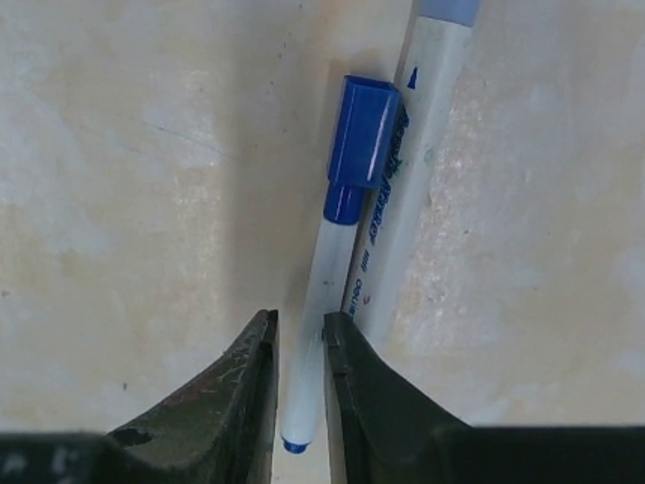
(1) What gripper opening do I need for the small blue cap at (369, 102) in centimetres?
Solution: 1.2 centimeters
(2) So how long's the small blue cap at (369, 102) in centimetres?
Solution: 3.4 centimeters
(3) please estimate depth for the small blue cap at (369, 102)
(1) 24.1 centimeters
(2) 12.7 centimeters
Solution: (2)
